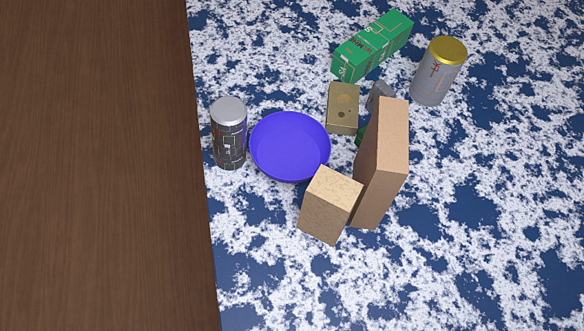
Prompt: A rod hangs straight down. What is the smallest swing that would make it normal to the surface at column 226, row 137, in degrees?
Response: 90 degrees

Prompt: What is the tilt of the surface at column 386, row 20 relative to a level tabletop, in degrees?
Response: 0 degrees

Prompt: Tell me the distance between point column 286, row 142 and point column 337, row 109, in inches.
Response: 4.3 inches

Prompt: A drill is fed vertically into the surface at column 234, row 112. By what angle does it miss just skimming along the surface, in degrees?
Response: 90 degrees

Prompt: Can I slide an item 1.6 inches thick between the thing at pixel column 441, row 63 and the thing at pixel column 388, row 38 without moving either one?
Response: yes

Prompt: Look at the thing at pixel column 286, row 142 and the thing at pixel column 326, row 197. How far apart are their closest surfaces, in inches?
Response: 1.0 inches

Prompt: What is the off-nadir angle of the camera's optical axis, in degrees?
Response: 31 degrees

